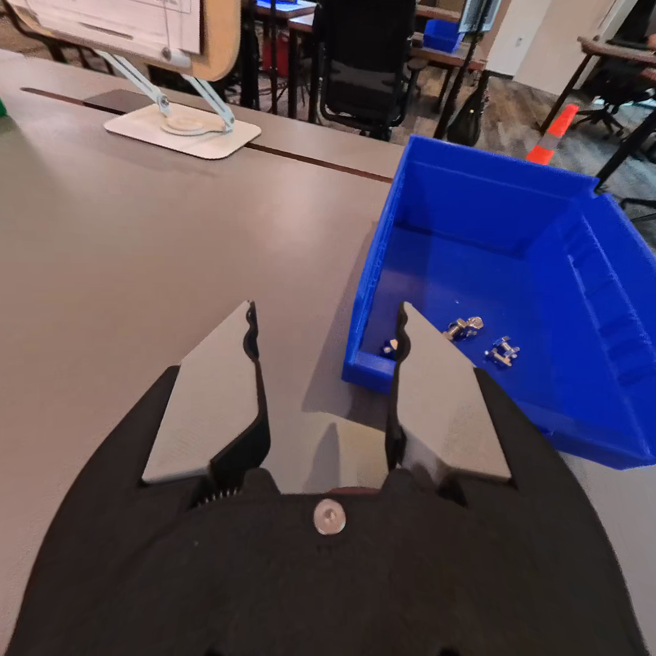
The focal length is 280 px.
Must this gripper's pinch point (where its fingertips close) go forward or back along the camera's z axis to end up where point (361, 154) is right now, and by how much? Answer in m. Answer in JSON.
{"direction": "forward", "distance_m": 0.367}

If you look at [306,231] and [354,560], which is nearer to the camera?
[354,560]

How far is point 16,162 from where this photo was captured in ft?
1.234

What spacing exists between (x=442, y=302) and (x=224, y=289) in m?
0.235

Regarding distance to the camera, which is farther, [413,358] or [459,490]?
[413,358]

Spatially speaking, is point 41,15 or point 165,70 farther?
point 165,70

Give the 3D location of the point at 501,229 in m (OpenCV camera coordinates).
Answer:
(0.228, -0.130, 0.363)

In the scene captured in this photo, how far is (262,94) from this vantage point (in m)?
2.685

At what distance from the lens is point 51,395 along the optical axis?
0.202 m

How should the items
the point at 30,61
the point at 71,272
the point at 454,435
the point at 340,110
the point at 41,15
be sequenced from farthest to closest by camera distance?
the point at 340,110
the point at 30,61
the point at 41,15
the point at 71,272
the point at 454,435

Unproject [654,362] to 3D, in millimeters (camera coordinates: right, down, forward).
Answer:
(223, 24, 188)

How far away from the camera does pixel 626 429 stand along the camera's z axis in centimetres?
18.9

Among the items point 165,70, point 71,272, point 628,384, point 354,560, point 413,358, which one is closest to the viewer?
point 354,560

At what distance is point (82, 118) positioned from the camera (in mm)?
477

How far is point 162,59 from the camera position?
0.324 m

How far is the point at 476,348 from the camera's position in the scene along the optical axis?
10.71 inches

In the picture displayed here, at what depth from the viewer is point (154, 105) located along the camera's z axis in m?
0.538

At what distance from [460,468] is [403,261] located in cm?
30.9

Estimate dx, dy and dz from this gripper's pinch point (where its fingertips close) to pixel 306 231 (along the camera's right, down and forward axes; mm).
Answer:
(-28, -111, 205)

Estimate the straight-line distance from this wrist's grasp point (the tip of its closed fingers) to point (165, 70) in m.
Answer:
2.698

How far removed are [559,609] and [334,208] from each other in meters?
0.418

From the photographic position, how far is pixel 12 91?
0.510 meters

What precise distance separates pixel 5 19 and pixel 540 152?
252.24 inches

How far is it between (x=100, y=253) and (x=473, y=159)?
427mm

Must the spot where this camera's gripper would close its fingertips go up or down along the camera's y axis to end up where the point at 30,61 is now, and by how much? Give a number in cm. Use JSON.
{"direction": "up", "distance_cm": 58.3}

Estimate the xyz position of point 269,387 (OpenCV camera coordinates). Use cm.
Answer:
(-4.8, 4.9, 22.5)

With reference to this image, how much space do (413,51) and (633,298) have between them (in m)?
2.055
